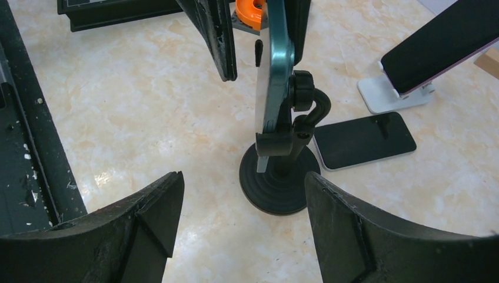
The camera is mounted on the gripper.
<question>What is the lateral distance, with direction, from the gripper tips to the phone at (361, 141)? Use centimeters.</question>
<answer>right by 17.0 centimeters</answer>
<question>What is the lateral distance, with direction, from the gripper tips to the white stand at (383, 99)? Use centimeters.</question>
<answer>right by 22.2 centimeters</answer>
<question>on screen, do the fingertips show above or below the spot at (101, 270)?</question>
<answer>above</answer>
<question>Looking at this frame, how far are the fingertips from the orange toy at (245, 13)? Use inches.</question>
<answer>15.4 inches</answer>
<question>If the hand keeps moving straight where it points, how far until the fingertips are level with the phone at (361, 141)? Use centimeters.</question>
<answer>16.6 centimeters</answer>
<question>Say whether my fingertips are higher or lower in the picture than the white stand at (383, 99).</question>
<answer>lower</answer>
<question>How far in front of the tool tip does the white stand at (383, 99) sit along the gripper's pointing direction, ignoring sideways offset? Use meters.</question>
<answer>0.237 meters</answer>
